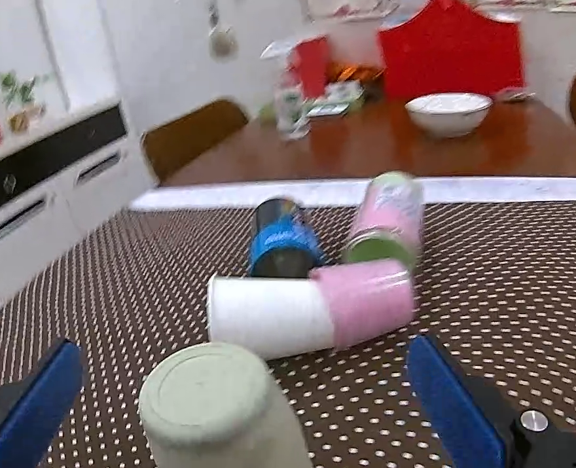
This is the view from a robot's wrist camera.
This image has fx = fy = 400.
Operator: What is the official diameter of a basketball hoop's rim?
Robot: 18 inches (about 46 centimetres).
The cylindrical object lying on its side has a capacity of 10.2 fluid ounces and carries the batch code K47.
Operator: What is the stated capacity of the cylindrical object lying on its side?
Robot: Its stated capacity is 10.2 fluid ounces.
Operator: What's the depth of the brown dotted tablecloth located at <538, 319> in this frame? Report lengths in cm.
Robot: Depth: 27.6 centimeters.
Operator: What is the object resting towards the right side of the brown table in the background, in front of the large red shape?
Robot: It is a white bowl.
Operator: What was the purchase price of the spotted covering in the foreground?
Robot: The purchase price of the covering cannot be determined from the photograph.
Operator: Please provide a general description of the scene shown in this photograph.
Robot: Several rounded, cylindrical objects in pale green, white, pink, blue and black rest on a dark brown surface covered with light spots. Two dark gripper fingers appear at the lower left and lower right edges. Behind them, a brown table holds a white bowl and various other items, with red objects nearby.
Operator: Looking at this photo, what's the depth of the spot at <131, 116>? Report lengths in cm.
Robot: About 157.1 centimeters.
